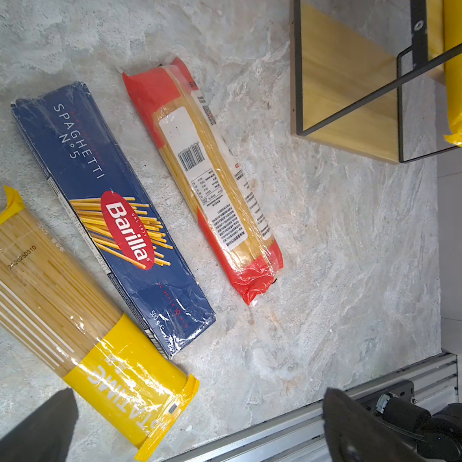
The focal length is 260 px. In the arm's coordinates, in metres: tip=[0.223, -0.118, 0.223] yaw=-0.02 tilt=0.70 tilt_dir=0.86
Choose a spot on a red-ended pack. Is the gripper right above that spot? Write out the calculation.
Red-ended pack: pixel (163, 91)
Where the gripper would land: (111, 310)
Error right in the image ≈ 0.052 m
Error up in the image ≈ 0.226 m
Image right, in the arm's axes = (cos(yaw), sin(yaw)) = (cos(-0.02), sin(-0.02)) = (1.000, -0.020)
Image up, in the arm's axes = (-sin(yaw), cos(yaw)) = (0.020, 1.000)
Move = error right × image right + error up × image up = 0.052 × (1.000, -0.020) + 0.226 × (0.020, 1.000) = (0.057, 0.225) m
Target = tip + move = (0.223, -0.118) + (0.057, 0.225) = (0.280, 0.107) m
Length of the move = √(0.057² + 0.225²) = 0.232 m
Lined up (within 0.02 m)? 0.232 ≥ 0.02, so no
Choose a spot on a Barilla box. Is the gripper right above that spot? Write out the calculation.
Barilla box: pixel (64, 128)
Where the gripper would land: (111, 310)
Error right in the image ≈ -0.045 m
Error up in the image ≈ 0.161 m
Image right, in the arm's axes = (cos(yaw), sin(yaw)) = (cos(-0.02), sin(-0.02)) = (1.000, -0.020)
Image up, in the arm's axes = (-sin(yaw), cos(yaw)) = (0.020, 1.000)
Move = error right × image right + error up × image up = -0.045 × (1.000, -0.020) + 0.161 × (0.020, 1.000) = (-0.042, 0.162) m
Target = tip + move = (0.223, -0.118) + (-0.042, 0.162) = (0.181, 0.044) m
Length of the move = √((-0.042)² + 0.162²) = 0.167 m
Lined up (within 0.02 m)? 0.167 ≥ 0.02, so no
